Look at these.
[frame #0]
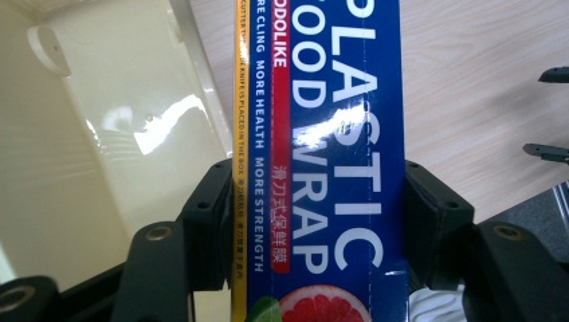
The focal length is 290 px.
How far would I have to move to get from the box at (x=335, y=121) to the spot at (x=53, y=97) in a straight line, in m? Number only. 0.320
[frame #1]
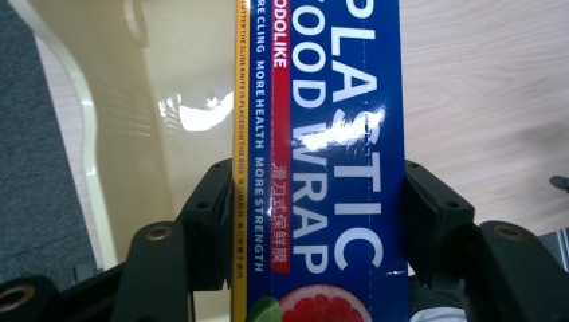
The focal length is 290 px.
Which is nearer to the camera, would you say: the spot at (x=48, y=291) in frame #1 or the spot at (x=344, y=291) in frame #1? spot at (x=48, y=291) in frame #1
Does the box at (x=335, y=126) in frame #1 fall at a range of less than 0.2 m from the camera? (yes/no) yes
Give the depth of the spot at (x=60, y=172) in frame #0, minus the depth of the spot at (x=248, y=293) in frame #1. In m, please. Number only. 0.177
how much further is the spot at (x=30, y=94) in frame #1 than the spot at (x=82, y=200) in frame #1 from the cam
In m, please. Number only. 0.580
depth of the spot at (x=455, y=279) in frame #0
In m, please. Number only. 0.076
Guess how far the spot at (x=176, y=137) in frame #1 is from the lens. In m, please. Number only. 0.354
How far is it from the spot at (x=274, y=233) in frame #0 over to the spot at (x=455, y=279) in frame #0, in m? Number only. 0.049
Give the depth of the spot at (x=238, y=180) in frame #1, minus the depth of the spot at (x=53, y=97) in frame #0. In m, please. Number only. -0.201
